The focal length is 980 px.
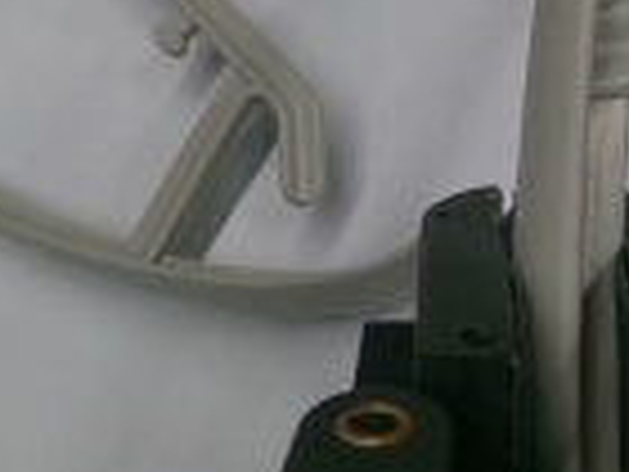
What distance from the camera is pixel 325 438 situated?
7.2cm

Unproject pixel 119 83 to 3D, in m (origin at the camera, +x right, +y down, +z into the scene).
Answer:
(-0.050, -0.040, 0.266)

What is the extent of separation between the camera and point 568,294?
0.088 meters

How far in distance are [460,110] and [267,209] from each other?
5.3cm

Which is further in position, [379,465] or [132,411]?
[132,411]

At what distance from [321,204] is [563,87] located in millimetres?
150

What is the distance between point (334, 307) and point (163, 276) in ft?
0.130

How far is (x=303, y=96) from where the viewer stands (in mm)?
232

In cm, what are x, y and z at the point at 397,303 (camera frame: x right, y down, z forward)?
(1.9, 1.5, 21.7)

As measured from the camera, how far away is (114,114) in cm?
26.2

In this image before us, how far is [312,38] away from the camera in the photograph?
0.841 ft

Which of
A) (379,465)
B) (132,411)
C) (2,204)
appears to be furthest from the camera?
(2,204)

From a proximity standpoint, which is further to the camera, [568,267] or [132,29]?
[132,29]

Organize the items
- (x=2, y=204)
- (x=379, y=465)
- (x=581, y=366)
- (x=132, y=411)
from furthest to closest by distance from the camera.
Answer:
(x=2, y=204) > (x=132, y=411) > (x=581, y=366) > (x=379, y=465)

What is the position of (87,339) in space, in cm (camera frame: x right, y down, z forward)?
(-5.2, 2.4, 24.0)

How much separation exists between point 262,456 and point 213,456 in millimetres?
11

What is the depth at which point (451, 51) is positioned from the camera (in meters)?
0.244

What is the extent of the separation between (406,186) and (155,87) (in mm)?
75

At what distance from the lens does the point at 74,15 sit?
0.278 meters

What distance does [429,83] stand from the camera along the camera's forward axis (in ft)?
0.796

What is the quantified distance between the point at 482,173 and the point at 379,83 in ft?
0.122

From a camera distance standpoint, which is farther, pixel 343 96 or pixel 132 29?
pixel 132 29

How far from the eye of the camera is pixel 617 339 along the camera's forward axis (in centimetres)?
8.8
